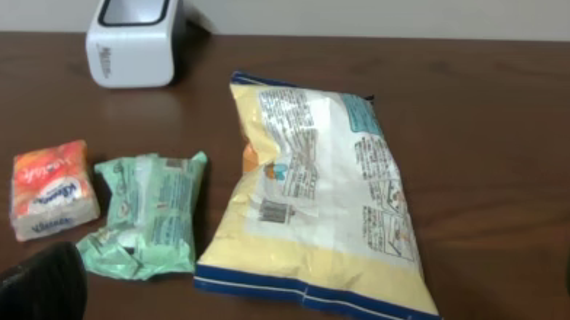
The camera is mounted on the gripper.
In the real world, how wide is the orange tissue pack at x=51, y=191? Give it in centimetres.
About 5.3 cm
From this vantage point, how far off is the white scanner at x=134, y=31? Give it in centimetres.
About 47.7 cm
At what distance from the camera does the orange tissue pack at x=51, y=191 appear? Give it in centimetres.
About 32.1 cm
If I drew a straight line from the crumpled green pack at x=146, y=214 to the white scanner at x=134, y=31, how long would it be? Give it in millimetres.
About 244 mm
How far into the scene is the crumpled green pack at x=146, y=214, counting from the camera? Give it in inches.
About 11.7 in
